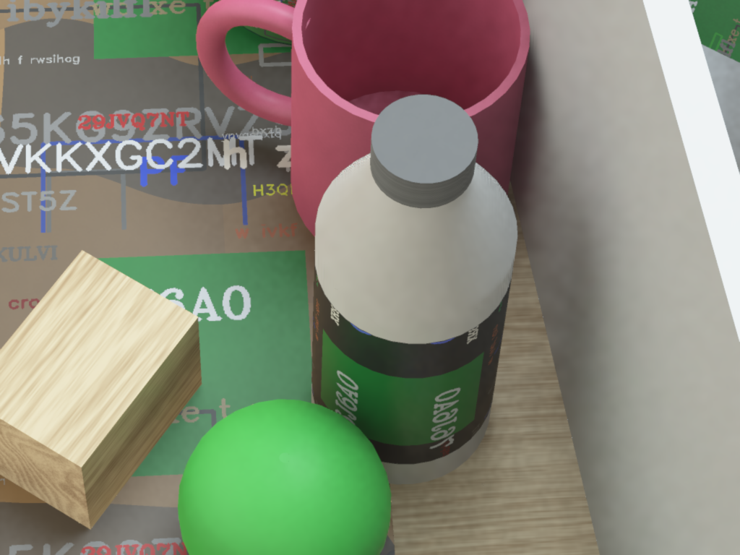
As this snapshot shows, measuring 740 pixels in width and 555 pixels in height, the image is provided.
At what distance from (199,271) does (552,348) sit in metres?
0.125

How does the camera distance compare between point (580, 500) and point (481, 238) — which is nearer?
point (481, 238)

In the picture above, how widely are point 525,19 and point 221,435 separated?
0.169 m

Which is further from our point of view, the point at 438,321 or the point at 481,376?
the point at 481,376

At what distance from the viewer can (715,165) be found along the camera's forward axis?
2.080 ft

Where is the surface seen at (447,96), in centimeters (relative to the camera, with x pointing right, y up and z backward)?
(2.8, 6.5, -90.1)

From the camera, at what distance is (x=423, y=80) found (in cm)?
89.8

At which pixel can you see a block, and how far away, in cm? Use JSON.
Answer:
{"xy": [92, 386], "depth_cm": 79.4}

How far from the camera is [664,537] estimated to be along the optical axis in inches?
28.35

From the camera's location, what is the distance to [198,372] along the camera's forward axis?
83.8cm

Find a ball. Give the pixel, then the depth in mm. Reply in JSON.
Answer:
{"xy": [284, 485], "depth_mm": 756}

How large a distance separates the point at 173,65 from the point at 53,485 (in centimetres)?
18.1

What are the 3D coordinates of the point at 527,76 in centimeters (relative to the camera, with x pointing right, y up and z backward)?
(5.2, 6.6, -83.5)

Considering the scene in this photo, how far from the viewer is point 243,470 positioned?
760 mm

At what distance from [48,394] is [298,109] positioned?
0.126 metres

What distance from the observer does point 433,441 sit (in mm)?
806

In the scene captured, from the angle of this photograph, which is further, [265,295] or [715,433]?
[265,295]

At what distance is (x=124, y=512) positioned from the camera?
2.698 feet

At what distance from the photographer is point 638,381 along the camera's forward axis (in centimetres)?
72.7
